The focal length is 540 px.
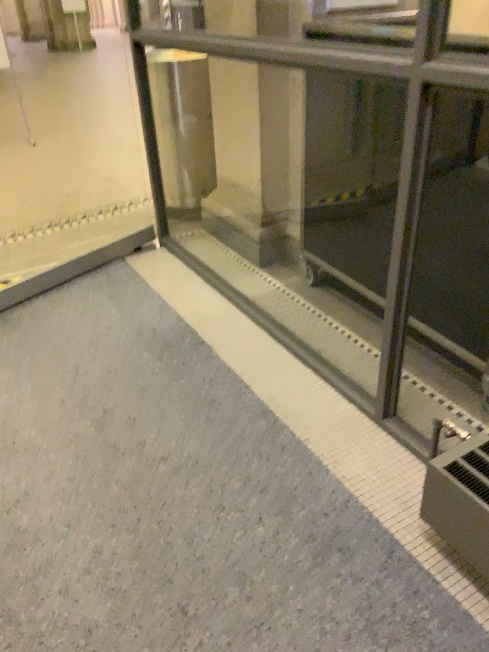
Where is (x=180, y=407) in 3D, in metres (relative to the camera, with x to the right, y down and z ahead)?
(-0.23, 0.32, 1.97)

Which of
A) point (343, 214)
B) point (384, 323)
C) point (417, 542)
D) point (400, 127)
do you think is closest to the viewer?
point (417, 542)

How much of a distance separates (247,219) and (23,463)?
183 centimetres

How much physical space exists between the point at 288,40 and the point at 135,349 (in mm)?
1452

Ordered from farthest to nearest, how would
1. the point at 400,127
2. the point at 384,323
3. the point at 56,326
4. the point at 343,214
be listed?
the point at 56,326
the point at 343,214
the point at 400,127
the point at 384,323

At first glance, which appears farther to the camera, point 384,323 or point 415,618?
point 384,323

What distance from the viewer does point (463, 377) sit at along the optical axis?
2035 millimetres

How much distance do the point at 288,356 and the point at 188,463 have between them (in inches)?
26.0

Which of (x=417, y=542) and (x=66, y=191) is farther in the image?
(x=66, y=191)

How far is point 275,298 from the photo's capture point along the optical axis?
2.60 metres

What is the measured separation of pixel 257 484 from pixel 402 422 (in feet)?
1.82

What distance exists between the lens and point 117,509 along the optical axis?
160 centimetres

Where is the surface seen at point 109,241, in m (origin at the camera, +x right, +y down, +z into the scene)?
(-0.78, -0.45, 3.16)

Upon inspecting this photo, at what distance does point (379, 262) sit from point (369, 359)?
47 cm

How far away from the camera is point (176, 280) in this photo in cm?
281

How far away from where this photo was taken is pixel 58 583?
4.64 ft

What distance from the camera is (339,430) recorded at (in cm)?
184

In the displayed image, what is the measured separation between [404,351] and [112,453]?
1.24 meters

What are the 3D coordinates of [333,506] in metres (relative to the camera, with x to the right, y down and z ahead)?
(0.26, 0.55, 1.57)

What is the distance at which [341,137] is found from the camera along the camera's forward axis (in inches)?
89.3

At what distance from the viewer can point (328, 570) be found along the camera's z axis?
1.41 meters

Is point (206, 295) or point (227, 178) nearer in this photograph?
point (206, 295)

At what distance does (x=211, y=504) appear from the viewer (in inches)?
63.1
